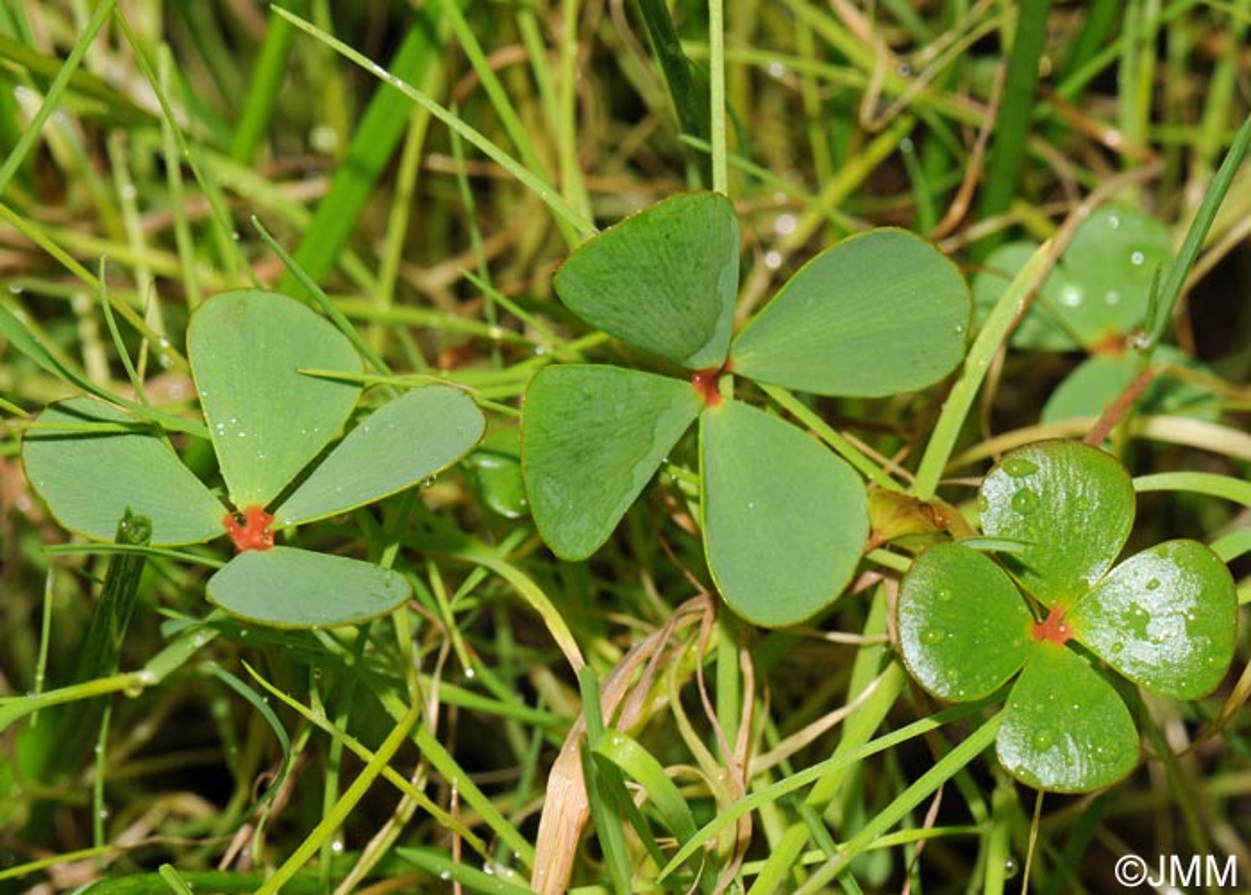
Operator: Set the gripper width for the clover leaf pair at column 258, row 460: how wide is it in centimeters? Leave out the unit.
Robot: 2.8
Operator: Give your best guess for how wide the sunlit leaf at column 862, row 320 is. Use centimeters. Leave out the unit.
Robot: 1.0
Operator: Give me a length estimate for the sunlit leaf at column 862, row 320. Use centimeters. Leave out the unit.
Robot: 1.5
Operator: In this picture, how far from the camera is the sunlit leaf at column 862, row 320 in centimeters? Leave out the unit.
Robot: 11.3
